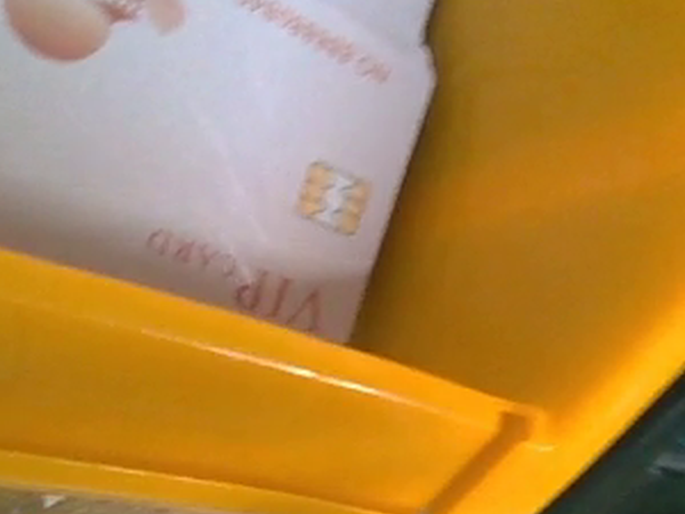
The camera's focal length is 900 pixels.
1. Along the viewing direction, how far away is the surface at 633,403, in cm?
11.6
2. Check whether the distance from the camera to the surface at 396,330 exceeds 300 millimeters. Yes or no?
No
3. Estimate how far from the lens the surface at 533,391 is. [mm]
121
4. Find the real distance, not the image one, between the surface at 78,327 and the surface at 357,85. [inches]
3.0
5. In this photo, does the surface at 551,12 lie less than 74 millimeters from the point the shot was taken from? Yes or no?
No
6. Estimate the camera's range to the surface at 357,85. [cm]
14.6
